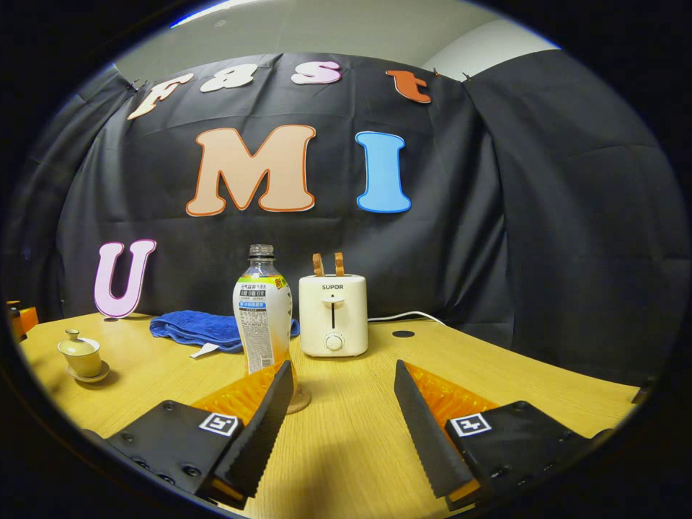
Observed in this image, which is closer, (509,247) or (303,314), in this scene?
(303,314)

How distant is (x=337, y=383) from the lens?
0.947 ft

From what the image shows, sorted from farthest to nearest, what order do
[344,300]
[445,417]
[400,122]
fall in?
[400,122]
[344,300]
[445,417]

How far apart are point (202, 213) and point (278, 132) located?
1.258 ft

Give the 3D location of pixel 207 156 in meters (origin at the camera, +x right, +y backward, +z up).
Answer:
(-0.463, -0.607, 0.393)

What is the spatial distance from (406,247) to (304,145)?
474 millimetres

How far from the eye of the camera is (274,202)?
638 millimetres

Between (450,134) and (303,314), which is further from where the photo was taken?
(450,134)

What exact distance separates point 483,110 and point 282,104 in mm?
760

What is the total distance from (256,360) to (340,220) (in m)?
0.52

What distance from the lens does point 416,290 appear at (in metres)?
0.64

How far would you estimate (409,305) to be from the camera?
2.128 feet

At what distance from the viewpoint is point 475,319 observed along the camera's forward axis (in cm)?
61.8

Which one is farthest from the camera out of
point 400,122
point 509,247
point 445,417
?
point 400,122

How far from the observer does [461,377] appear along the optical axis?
0.898 feet

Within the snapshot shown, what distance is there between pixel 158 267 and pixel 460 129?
1.19m

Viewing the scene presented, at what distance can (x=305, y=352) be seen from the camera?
0.39m

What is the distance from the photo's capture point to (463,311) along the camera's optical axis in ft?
2.07

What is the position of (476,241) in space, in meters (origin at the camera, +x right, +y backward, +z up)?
(0.381, -0.601, 0.063)

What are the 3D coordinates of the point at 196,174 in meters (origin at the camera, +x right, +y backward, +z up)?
(-0.499, -0.615, 0.326)

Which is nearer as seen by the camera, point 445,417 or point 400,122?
point 445,417

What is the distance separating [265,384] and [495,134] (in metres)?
0.93

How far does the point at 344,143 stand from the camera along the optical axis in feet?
2.19
